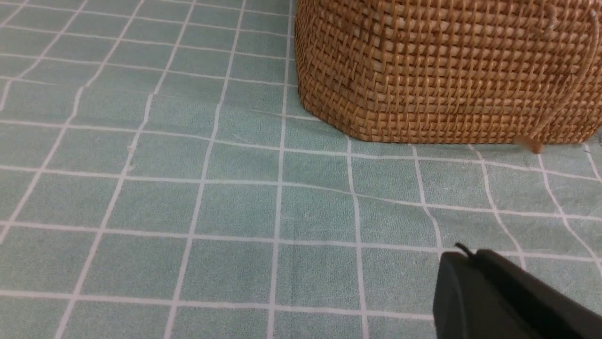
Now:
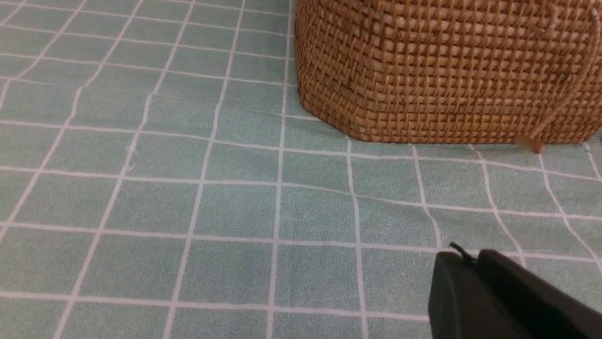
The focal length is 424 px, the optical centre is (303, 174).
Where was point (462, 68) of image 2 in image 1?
[461, 68]
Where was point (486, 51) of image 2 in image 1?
[485, 51]
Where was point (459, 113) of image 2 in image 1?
[458, 113]
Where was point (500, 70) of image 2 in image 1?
[499, 71]
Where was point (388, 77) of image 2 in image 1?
[388, 77]
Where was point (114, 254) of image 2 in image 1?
[115, 253]
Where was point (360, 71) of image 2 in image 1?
[360, 72]
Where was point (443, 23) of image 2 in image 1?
[442, 24]
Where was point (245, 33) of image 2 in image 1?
[246, 34]
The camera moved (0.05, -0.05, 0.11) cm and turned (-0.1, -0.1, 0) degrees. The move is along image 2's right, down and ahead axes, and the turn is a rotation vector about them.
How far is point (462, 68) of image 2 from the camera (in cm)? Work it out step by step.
In image 1: (461, 68)
Lens distortion: small
Without the rotation = (461, 68) rotated by (0.1, 0.1, 0) degrees = (462, 67)
Disparity in y = 67 - 68 = -1 px, too small to triangulate
Depth ≈ 26.6 cm
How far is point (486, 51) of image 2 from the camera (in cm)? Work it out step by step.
In image 1: (485, 51)
Lens distortion: small
Without the rotation = (485, 51) rotated by (0.1, 0.1, 0) degrees = (486, 50)
Disparity in y = 50 - 51 = -1 px, too small to triangulate
Depth ≈ 25.9 cm
